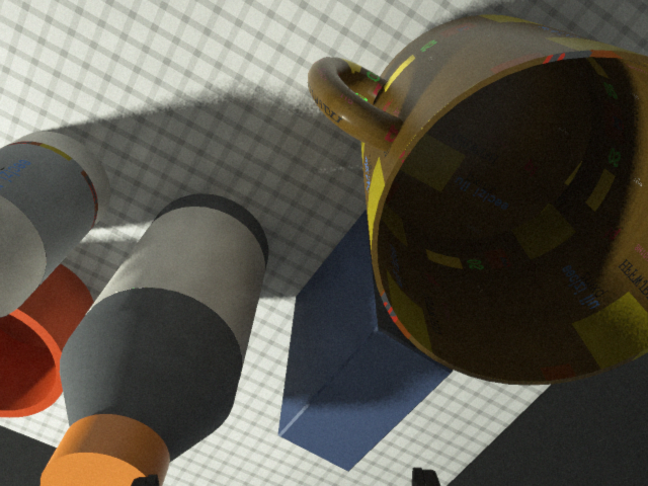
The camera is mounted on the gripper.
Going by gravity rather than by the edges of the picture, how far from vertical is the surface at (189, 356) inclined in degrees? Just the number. 30
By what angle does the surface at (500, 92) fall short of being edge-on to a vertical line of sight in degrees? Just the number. 90
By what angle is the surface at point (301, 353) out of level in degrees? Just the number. 90
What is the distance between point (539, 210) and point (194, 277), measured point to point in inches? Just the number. 6.1
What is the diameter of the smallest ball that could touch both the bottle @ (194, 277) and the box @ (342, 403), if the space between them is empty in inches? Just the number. 0.8
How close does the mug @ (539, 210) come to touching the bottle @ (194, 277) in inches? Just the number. 2.1
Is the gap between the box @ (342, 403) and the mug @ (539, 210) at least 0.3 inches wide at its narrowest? No
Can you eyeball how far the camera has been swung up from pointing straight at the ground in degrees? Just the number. 27
